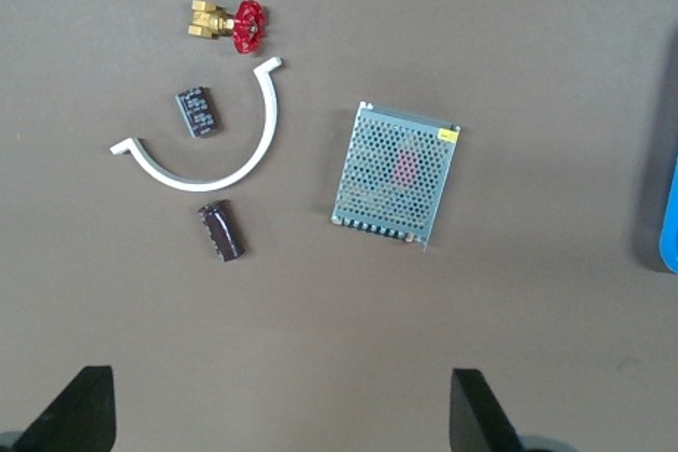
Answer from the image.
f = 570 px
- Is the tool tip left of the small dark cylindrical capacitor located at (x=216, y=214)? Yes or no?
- No
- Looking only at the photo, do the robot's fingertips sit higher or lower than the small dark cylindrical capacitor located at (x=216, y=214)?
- Lower
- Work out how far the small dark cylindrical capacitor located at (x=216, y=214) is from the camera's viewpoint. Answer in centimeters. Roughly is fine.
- 60cm
